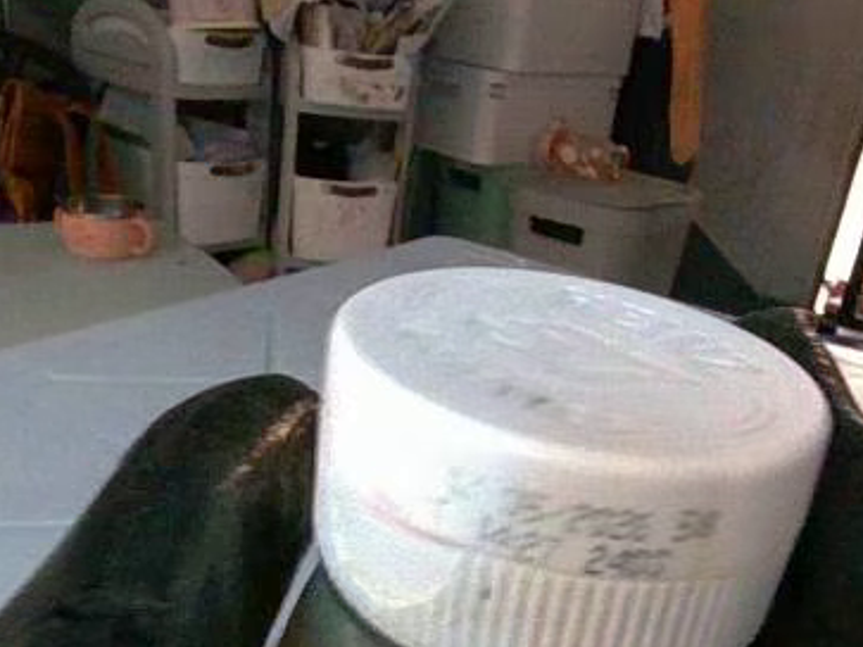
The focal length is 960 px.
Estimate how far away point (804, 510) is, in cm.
7.1
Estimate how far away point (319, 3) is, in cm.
138.1
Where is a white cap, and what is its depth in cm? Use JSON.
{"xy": [567, 467], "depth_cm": 6.1}
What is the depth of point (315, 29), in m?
1.403
